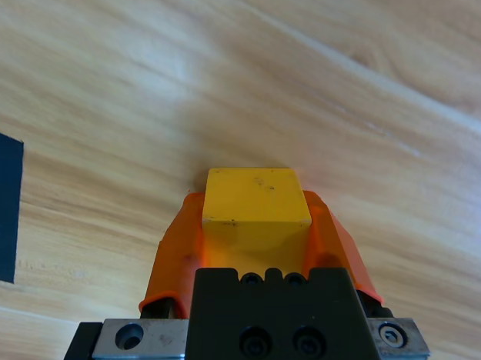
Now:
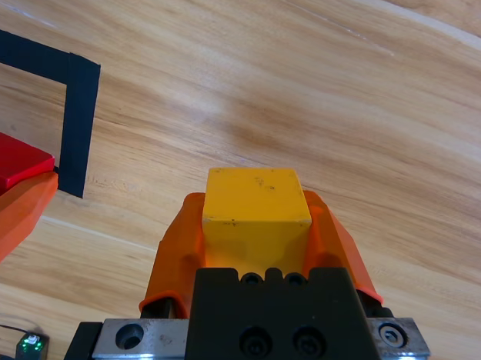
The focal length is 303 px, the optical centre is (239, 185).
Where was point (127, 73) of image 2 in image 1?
[64, 154]
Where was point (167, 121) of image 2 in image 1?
[123, 210]
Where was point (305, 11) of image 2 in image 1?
[318, 98]
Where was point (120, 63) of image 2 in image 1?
[53, 141]
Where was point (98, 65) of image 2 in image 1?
[20, 142]
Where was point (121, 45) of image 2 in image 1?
[53, 120]
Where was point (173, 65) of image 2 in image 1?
[131, 149]
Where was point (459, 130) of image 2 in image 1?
[474, 231]
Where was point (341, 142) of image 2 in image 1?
hidden
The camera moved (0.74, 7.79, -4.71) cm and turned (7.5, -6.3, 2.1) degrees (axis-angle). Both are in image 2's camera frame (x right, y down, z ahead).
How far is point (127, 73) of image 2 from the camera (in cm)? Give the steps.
Same point in image 1: (64, 154)
Lens distortion: small
Corrected for the turn = (64, 154) rotated by (-7.5, 6.3, -2.1) degrees = (106, 200)
Disparity in y = 200 − 73 = 127 px
Pixels from centre = 200 − 185 = 15 px
Depth = (focal length × move down − pixels from centre × move ahead) ÷ disparity = (303 × 7.79 − 15 × (-4.71)) ÷ 127 = (2360.37 − (-70.65)) ÷ 127 = 2431.02 ÷ 127 = 19.1 cm
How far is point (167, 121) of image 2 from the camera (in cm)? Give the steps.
Same point in image 1: (123, 210)
Lens distortion: small
Corrected for the turn = (123, 210) rotated by (-7.5, 6.3, -2.1) degrees = (160, 253)
Disparity in y = 253 − 121 = 132 px
Pixels from centre = 253 − 185 = 68 px
Depth = (focal length × move down − pixels from centre × move ahead) ÷ disparity = (303 × 7.79 − 68 × (-4.71)) ÷ 132 = (2360.37 − (-320.28)) ÷ 132 = 2680.65 ÷ 132 = 20.3 cm
